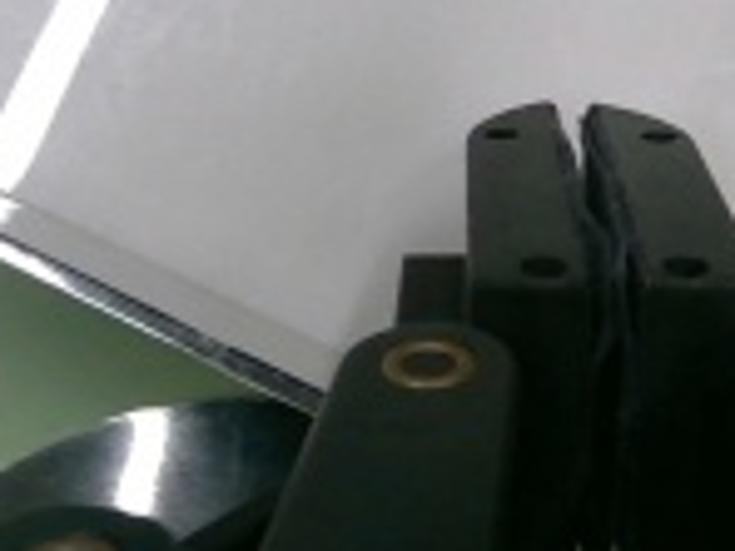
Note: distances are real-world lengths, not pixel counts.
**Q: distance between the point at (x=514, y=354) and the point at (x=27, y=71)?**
The distance is about 7.8 cm.

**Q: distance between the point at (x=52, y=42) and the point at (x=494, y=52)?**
The distance is about 5.4 cm.

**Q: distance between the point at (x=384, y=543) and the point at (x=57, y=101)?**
The distance is about 8.8 cm.

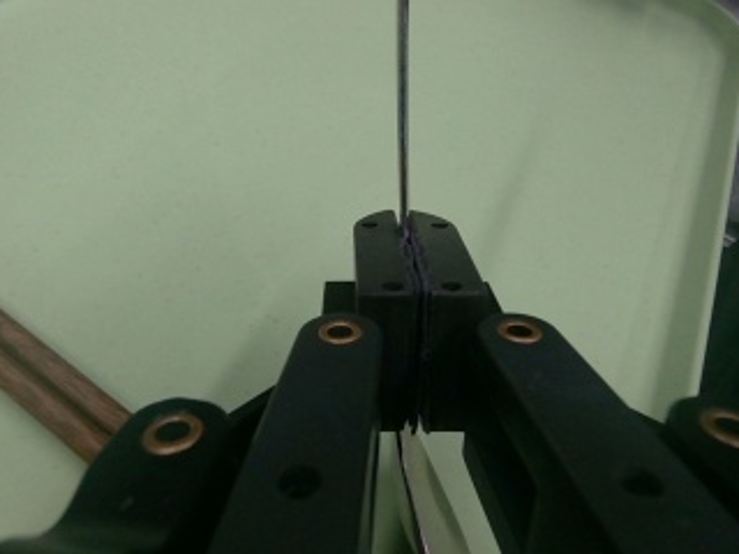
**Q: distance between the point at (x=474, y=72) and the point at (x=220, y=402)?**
The distance is about 17.1 cm.

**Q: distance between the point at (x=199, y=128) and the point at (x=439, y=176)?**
The distance is about 8.4 cm.

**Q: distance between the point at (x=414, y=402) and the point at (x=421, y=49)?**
The distance is about 17.6 cm.

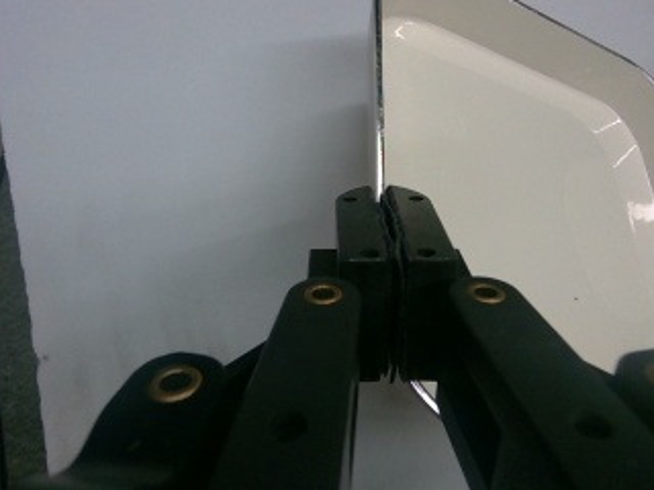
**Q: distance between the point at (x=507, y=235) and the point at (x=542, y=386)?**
The distance is about 12.0 cm.

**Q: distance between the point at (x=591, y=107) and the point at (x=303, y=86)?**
The distance is about 13.8 cm.

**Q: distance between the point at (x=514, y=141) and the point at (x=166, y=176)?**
The distance is about 13.8 cm.

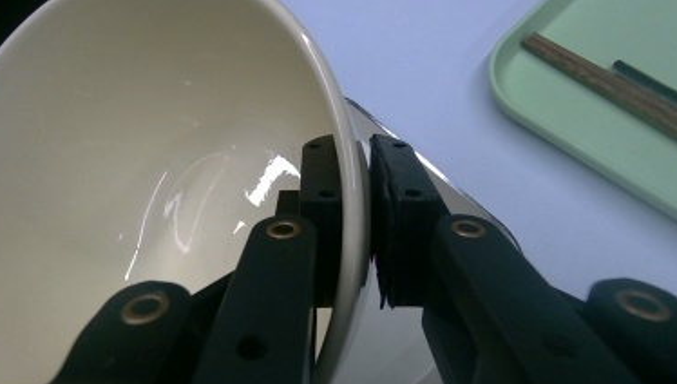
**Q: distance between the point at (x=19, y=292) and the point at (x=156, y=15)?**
The distance is about 11.7 cm.

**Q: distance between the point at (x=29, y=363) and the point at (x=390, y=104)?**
The distance is about 19.8 cm.

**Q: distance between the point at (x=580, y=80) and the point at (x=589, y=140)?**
The distance is about 3.3 cm.

